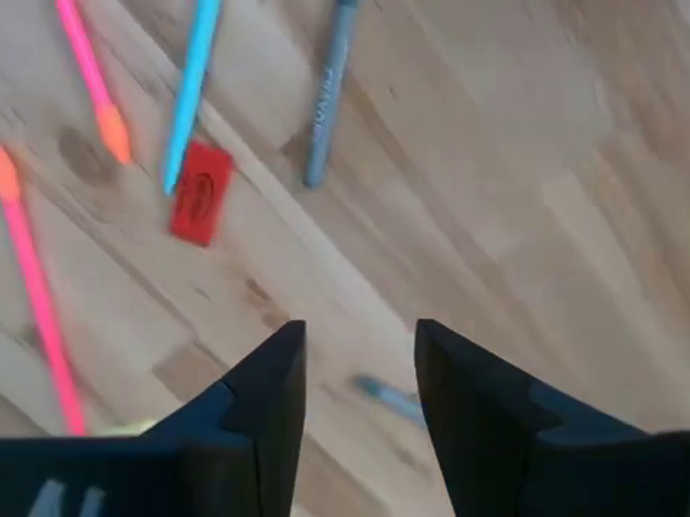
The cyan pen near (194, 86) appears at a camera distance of 0.20 m.
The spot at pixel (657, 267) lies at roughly 0.22 m from the camera.
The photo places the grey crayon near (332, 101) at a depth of 0.20 m.
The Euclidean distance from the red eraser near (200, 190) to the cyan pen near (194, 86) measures 0.05 m.
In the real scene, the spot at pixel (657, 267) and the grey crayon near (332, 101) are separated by 0.17 m, point to point.
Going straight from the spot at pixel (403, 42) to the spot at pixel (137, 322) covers 0.19 m.
